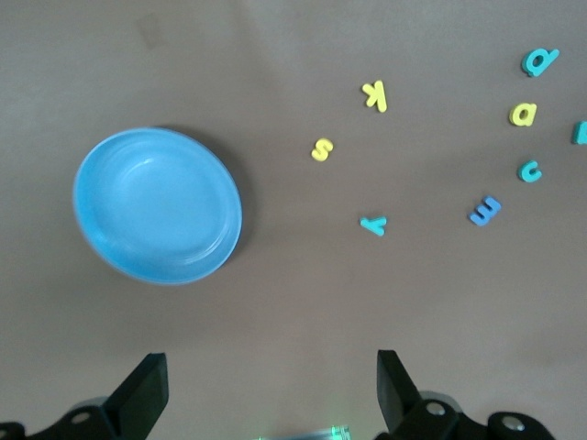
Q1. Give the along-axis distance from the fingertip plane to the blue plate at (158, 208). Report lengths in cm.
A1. 28

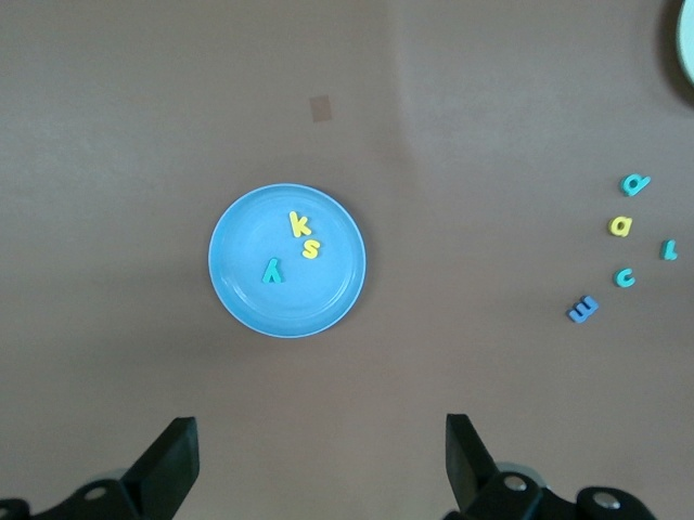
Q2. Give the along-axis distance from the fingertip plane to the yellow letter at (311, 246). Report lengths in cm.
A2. 38

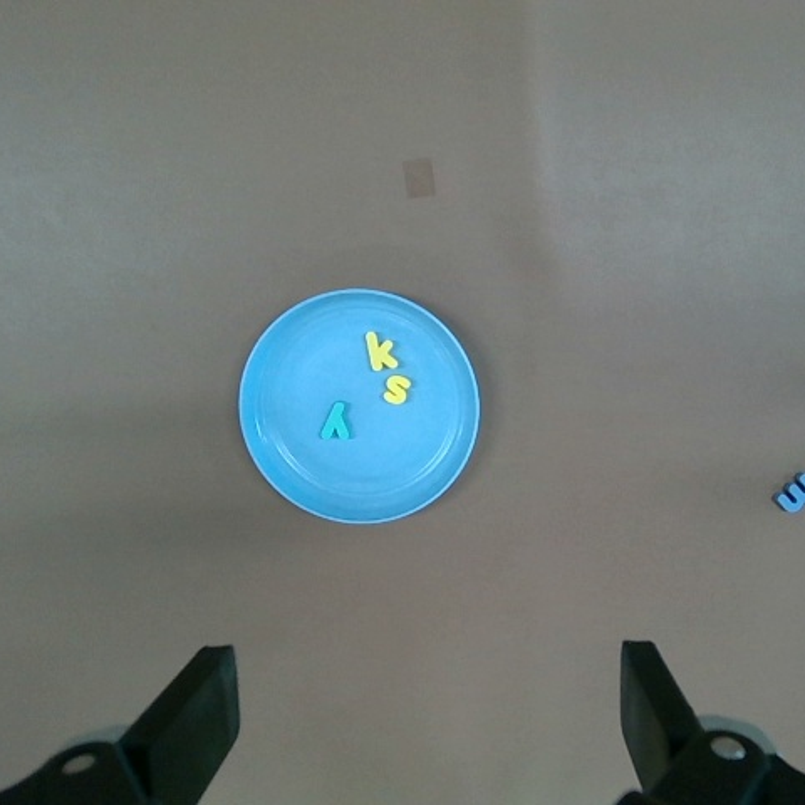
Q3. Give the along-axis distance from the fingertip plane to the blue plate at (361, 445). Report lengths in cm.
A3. 40

